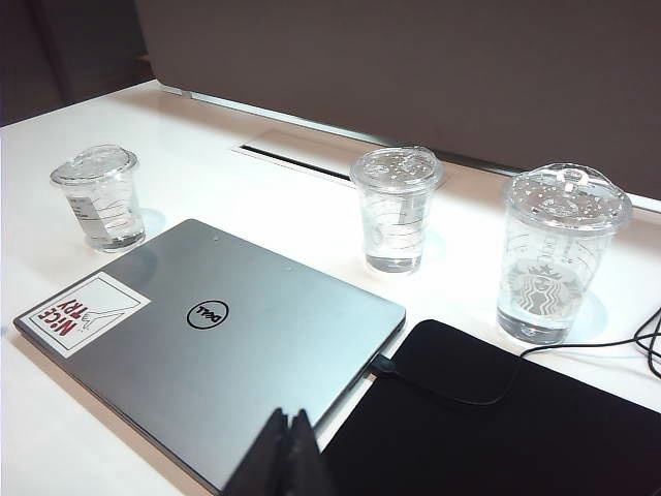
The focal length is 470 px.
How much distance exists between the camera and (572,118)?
0.62m

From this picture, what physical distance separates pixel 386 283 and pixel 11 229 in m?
0.52

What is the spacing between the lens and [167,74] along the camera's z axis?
1.10 m

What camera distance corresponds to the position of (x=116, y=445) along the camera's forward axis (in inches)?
14.68

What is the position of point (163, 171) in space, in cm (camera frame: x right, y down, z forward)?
(-28.8, -12.6, 78.5)

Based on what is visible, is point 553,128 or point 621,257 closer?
point 621,257

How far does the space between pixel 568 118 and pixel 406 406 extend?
460 millimetres

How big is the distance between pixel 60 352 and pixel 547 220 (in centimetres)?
43.6

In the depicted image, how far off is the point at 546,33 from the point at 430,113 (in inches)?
7.95

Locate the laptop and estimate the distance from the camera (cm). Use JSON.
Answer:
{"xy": [217, 342], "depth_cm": 43.3}

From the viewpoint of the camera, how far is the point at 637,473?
334mm

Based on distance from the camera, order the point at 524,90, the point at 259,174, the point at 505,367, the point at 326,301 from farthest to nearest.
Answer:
the point at 259,174 > the point at 524,90 > the point at 326,301 > the point at 505,367

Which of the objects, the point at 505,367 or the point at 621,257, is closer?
the point at 505,367

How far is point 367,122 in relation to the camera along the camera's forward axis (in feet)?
2.72

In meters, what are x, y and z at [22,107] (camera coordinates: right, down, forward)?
(-1.178, -0.519, 1.764)

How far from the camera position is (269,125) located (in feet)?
3.10

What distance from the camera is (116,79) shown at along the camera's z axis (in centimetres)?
199.8

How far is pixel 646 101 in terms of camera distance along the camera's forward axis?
562mm
